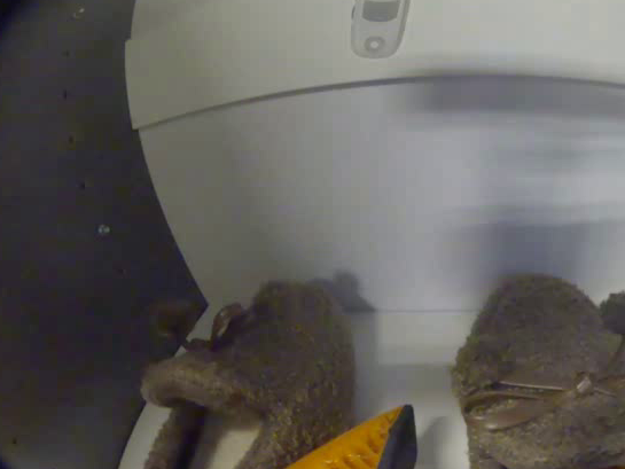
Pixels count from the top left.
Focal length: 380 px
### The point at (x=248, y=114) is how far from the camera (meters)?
Around 0.207 meters.

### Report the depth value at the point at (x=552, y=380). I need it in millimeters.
It's roughly 88 millimeters from the lens.

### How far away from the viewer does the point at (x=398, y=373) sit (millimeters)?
Around 199 millimeters.

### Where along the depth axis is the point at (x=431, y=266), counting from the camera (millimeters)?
Close to 220 millimeters.

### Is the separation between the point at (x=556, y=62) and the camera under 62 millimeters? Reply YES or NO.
NO

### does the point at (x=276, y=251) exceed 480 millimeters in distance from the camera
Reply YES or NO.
NO

